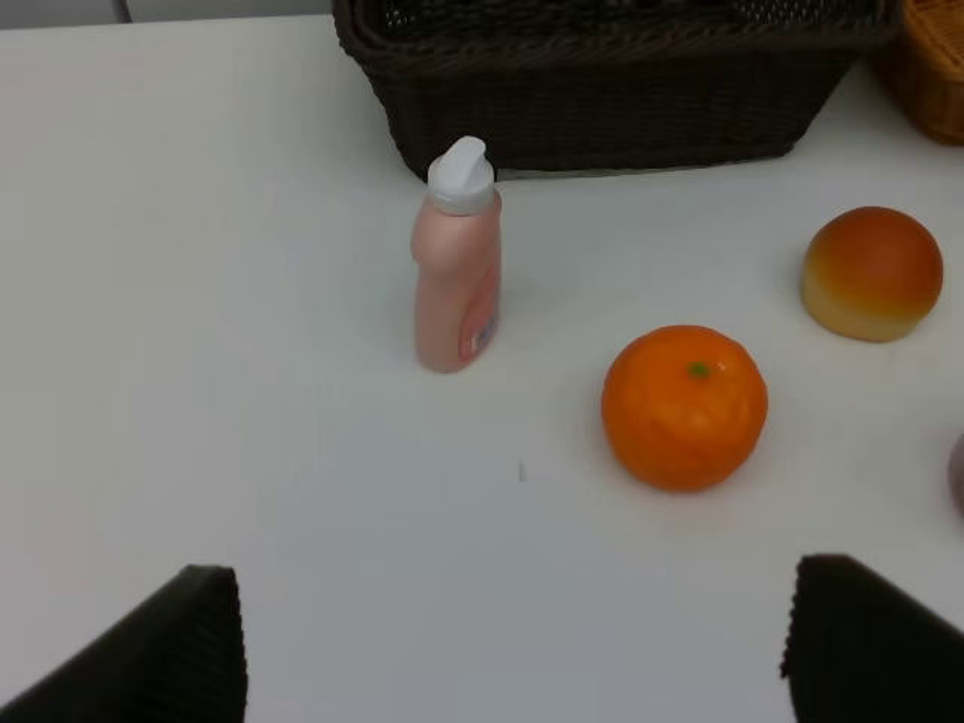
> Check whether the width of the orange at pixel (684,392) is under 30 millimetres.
nope
